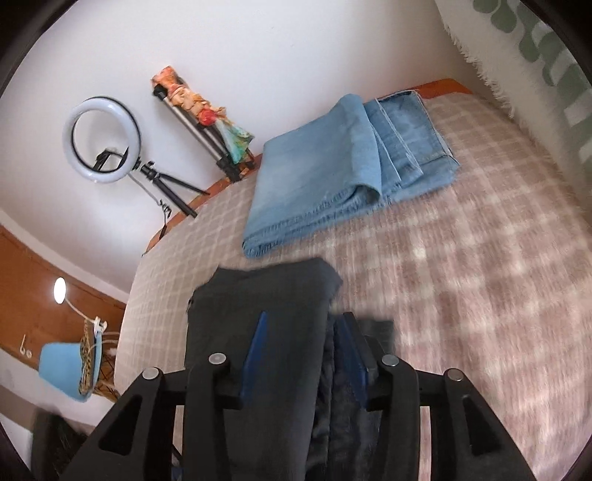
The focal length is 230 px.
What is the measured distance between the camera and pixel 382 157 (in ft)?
0.740

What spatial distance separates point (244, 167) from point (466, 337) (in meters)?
0.496

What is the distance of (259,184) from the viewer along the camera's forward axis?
0.362 m

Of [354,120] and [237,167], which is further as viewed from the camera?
[237,167]

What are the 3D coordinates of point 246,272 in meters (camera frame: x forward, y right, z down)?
(0.311, -0.074, 0.024)

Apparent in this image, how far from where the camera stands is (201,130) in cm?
39.0

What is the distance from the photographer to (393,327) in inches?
6.89

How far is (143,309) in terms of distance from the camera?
1.653 ft

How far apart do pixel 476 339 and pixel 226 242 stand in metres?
0.382

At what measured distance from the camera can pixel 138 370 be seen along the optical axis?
1.250 ft

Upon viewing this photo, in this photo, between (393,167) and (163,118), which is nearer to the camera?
(393,167)

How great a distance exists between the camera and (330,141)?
0.295 meters

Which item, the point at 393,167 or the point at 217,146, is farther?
the point at 217,146

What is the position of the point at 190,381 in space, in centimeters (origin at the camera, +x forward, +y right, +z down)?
(6.1, -3.6, 4.2)

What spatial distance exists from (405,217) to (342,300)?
4.25 inches

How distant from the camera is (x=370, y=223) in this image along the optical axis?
0.791 ft

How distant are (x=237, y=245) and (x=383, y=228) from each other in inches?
9.09

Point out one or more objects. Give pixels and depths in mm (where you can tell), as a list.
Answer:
- pants (266, 315)
- tripod (150, 171): 462 mm
- stand (196, 127): 383 mm
- fringed blanket (536, 66)
